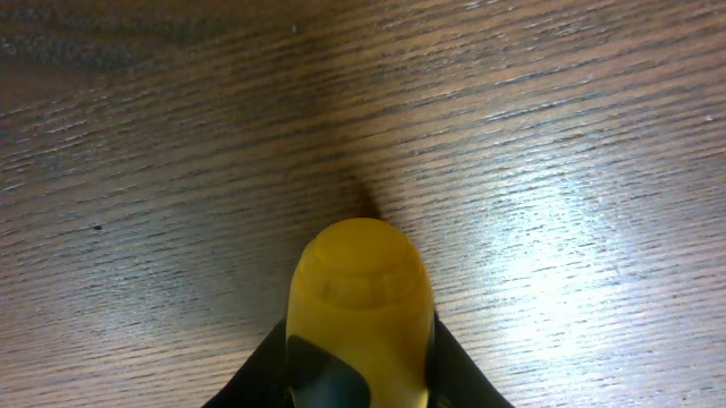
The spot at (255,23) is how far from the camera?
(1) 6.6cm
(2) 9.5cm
1

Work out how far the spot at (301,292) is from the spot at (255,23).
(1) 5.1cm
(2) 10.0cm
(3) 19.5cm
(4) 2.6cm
1

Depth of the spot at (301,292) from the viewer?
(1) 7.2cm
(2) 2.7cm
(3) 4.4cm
1

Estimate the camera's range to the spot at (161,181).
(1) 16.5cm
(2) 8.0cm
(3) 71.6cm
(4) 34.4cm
2

